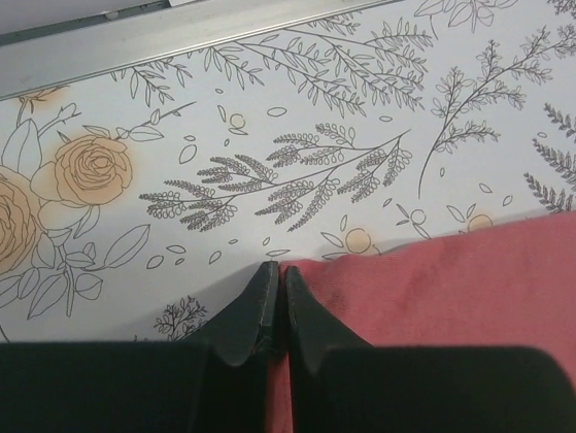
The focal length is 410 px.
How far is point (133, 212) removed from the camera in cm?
14.6

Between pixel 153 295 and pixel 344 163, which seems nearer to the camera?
pixel 153 295

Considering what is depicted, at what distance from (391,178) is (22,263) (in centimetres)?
14.3

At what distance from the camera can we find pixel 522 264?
17.6cm

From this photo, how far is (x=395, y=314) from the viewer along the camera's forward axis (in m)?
0.159

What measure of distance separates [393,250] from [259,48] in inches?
3.90

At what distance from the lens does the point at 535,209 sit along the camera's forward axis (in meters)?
0.185

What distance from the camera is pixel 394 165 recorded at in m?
0.172

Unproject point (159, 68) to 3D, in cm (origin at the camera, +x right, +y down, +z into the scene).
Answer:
(-5.0, -5.7, 15.6)

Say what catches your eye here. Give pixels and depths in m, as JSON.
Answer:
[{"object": "metal rail", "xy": [219, 24], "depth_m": 0.181}]

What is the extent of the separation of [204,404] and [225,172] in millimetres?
128

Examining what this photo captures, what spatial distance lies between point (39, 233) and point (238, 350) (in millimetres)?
104

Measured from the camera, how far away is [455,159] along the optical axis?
0.179 meters

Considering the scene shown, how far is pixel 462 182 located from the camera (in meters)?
0.179

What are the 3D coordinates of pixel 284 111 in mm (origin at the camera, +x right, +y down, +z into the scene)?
(-1, -42, 165)

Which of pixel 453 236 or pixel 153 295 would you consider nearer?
pixel 153 295

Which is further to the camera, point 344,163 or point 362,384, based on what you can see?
point 344,163

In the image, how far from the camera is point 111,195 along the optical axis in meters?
0.146
